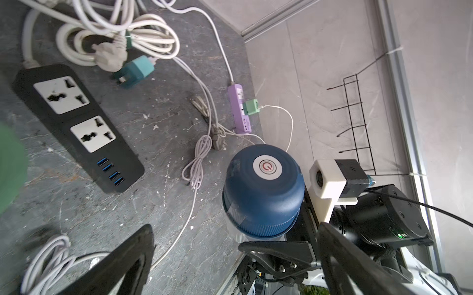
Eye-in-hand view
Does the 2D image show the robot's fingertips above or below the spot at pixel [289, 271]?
Above.
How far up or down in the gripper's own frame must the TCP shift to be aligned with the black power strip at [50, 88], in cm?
Up 5.5cm.
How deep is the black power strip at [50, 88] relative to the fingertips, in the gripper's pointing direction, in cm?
12.1cm.
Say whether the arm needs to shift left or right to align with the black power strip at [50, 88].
Left.
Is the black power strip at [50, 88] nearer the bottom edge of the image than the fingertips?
No.
